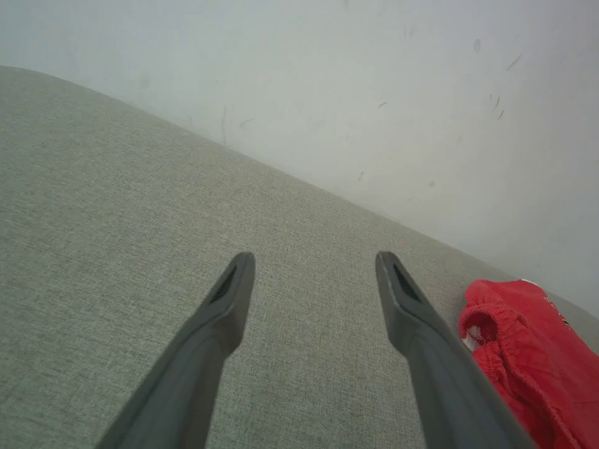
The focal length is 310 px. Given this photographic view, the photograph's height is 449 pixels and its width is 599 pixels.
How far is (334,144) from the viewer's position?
539 millimetres

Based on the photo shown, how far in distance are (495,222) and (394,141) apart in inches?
10.37

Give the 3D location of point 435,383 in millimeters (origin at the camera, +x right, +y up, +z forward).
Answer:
(27, -32, 60)

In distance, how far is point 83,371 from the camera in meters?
0.166

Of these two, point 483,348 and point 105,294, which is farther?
point 483,348

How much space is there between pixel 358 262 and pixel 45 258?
24.7cm

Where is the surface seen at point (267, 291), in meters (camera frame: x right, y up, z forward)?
(-0.024, -0.051, 0.241)

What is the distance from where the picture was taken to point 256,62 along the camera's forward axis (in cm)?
48.4

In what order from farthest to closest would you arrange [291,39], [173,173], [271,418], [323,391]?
[291,39], [173,173], [323,391], [271,418]

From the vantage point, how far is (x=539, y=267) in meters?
0.610

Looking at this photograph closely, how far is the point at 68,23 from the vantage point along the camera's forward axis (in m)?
0.497

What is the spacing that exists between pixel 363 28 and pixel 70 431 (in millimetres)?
513

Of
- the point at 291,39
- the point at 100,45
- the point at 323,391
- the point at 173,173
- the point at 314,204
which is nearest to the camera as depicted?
the point at 323,391

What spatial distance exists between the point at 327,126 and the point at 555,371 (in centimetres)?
44.0

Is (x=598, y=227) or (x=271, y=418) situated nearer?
(x=271, y=418)

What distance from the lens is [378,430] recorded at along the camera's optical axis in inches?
7.63

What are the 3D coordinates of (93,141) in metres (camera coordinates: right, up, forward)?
(-0.202, 0.082, 0.314)

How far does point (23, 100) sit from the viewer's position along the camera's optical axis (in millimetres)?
337

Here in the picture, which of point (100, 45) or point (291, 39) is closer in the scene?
point (291, 39)

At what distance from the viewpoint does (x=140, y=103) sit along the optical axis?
0.556 meters

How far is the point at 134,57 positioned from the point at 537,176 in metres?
0.715

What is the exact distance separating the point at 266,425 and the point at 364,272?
16.5 centimetres

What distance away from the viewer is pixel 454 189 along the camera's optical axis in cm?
54.6
